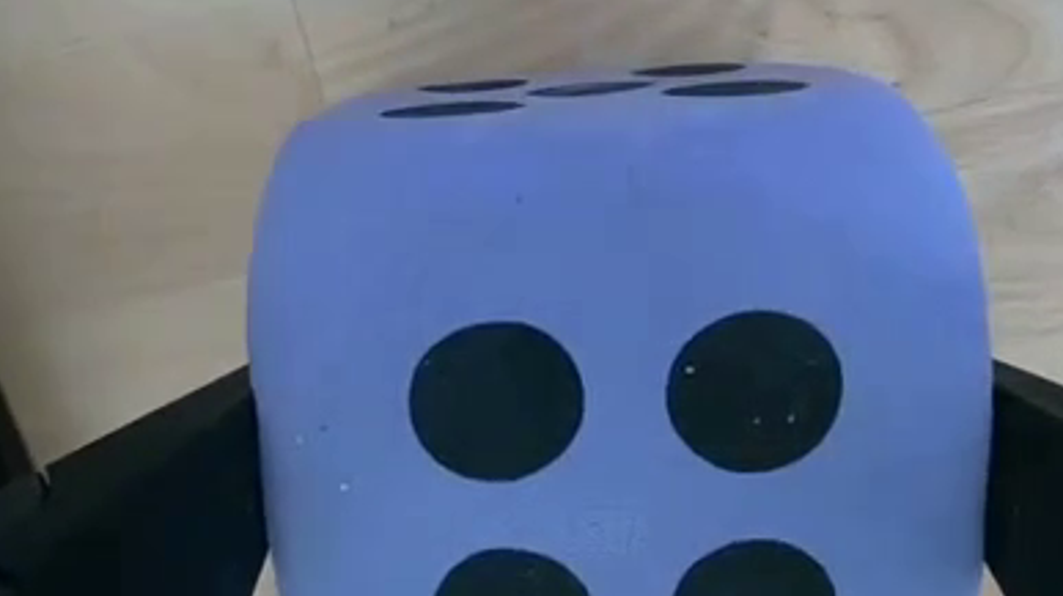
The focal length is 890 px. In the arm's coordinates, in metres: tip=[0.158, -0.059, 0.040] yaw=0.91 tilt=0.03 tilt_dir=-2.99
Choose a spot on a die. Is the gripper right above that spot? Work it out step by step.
Die: at (276, 468)
Spot straight below the gripper: (605, 383)
Offset right in the image ≈ -0.034 m
Offset up in the image ≈ 0.003 m
Image right, in the arm's axes = (cos(yaw), sin(yaw)) = (cos(0.91), sin(0.91)) = (0.614, 0.790)
Image up, in the arm's axes = (-sin(yaw), cos(yaw)) = (-0.790, 0.614)
Move = offset right · image right + offset up · image up = -0.034 · (0.614, 0.790) + 0.003 · (-0.790, 0.614) = (-0.023, -0.025) m
Target = tip + move = (0.158, -0.059) + (-0.023, -0.025) = (0.135, -0.084) m
Length of the move = √((-0.023)² + (-0.025)²) = 0.034 m
Lined up (within 0.02 m)? 0.034 ≥ 0.02, so no
